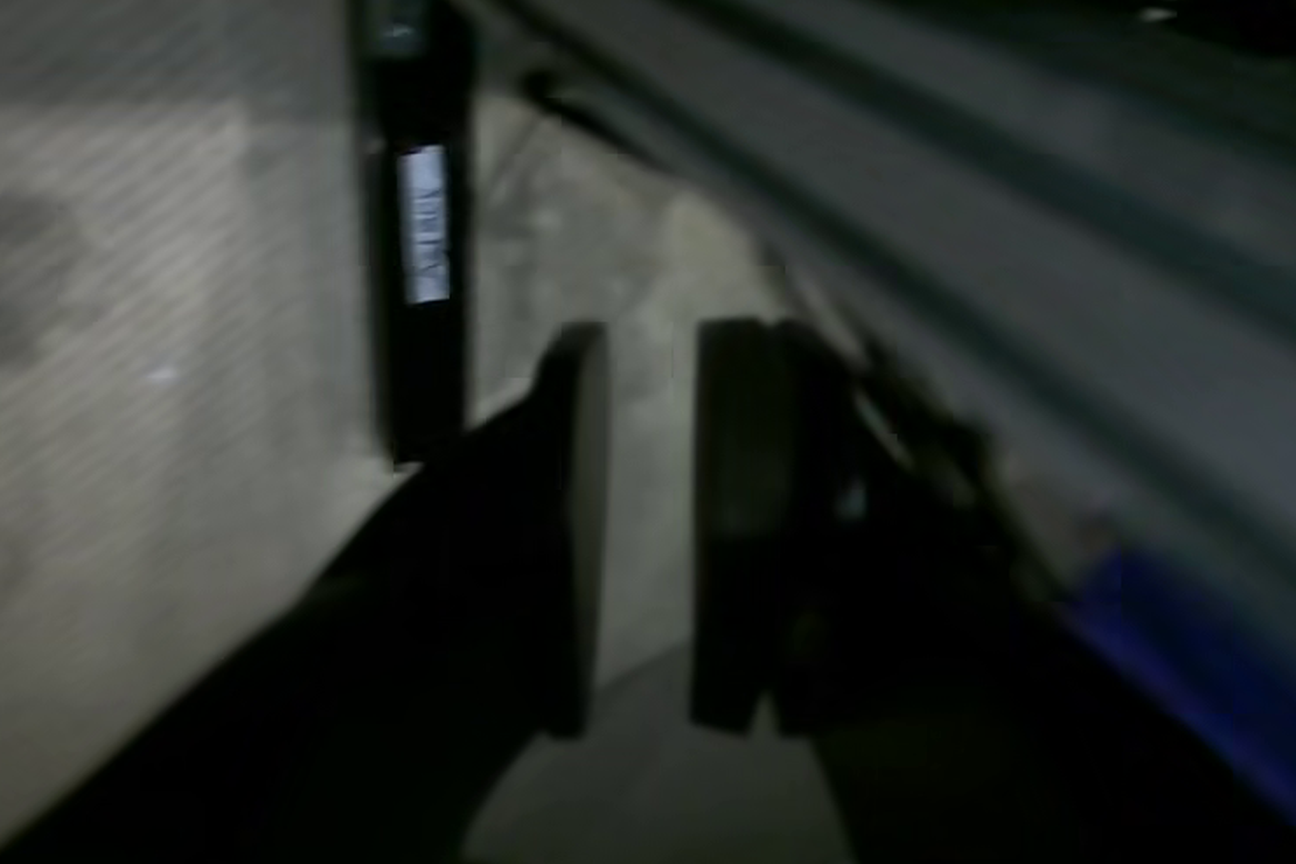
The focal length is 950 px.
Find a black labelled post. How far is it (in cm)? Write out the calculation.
Location: (424, 238)
Endpoints: (363, 200), (469, 195)
Apparent size = √((469 − 363)² + (200 − 195)²) = 106 px
Physical size ≈ 6.1 cm
Distance = focal length × physical size / apparent size = 950 × 6.1 / 106 = 54.7 cm
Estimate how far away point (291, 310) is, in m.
0.604
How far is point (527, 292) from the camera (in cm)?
62.2
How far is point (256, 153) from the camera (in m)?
0.548
